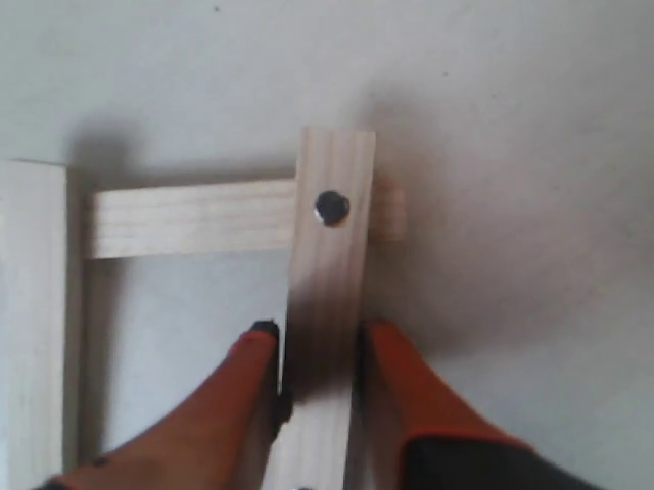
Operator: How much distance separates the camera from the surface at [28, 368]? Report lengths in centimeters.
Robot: 13.4 centimeters
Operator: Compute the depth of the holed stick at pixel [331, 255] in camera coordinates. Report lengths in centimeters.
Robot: 11.0 centimeters
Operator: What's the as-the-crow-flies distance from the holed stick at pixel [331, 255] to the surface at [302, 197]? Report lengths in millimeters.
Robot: 14 millimeters
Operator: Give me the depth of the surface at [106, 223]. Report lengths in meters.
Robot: 0.129 meters
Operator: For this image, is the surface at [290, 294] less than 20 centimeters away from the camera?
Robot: yep
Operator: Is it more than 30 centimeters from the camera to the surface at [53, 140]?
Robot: nope
